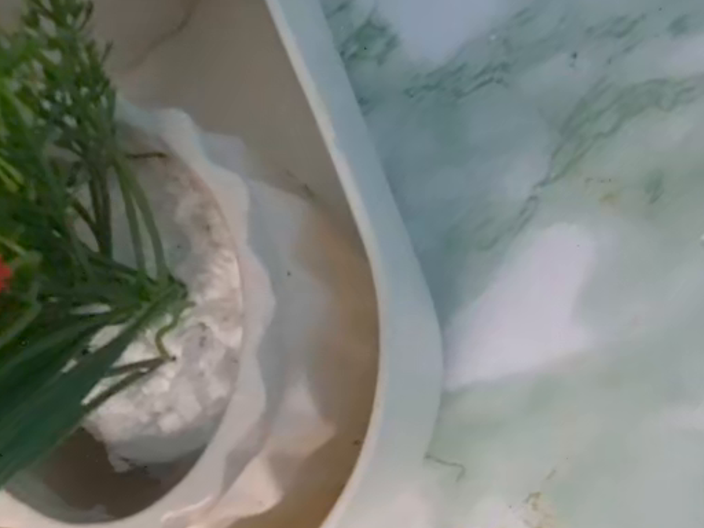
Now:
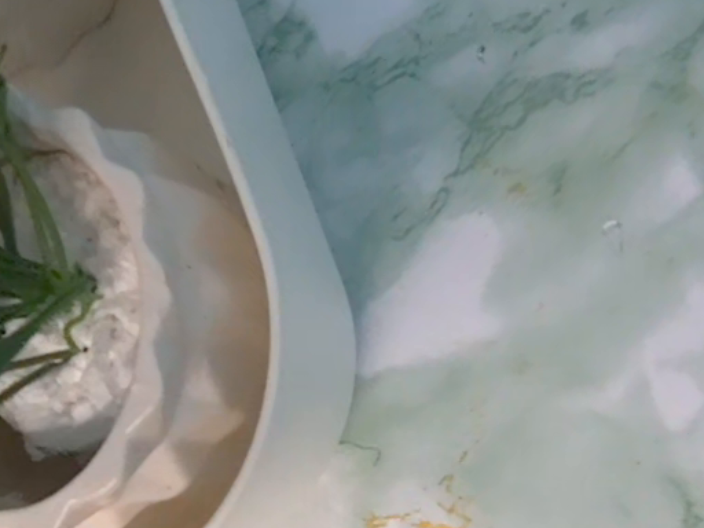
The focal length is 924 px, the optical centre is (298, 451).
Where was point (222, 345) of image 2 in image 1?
[320, 355]
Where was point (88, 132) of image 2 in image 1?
[190, 134]
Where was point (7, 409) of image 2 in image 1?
[92, 418]
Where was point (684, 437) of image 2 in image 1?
out of view
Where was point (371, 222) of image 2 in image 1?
[456, 231]
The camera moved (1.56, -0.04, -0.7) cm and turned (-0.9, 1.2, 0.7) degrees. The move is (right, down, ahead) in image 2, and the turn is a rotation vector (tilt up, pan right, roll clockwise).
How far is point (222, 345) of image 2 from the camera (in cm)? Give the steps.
In image 1: (320, 355)
Lens distortion: small
With the camera's turn undone = (320, 355) rotated by (0.9, -1.2, -0.7) degrees = (299, 340)
Parallax in x = 299 − 222 = 77 px
Pixels from centre = 299 − 298 = 1 px
Depth = (focal length × move right − pixels from centre × move ahead) / parallax = (924 × 1.56 − 1 × (-0.7)) / 77 = (1441.44 − (-0.7)) / 77 = 1442.14 / 77 = 18.7 cm
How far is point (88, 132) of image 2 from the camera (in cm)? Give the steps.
In image 1: (190, 134)
Lens distortion: small, but non-square pixels can throw off triangulation
Estimated depth ≈ 17.2 cm
